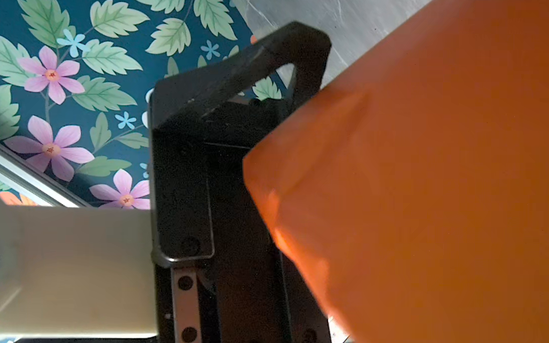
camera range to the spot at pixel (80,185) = 27 inches
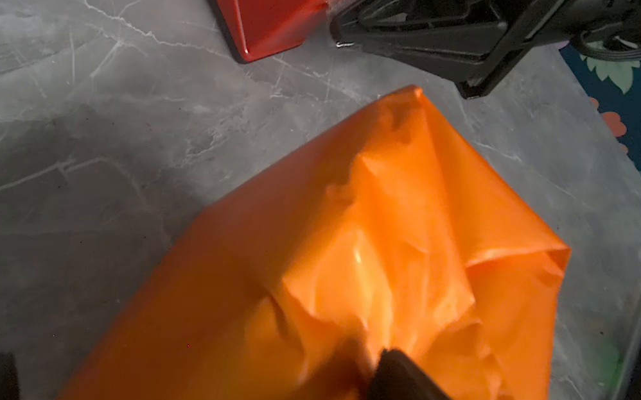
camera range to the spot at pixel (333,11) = 10 inches
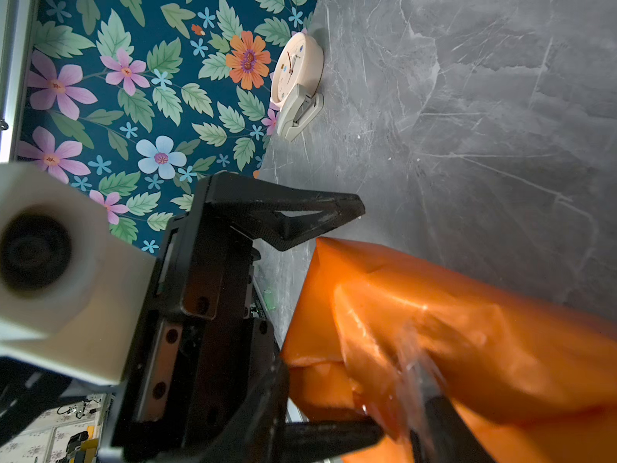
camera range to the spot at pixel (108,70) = 21 inches
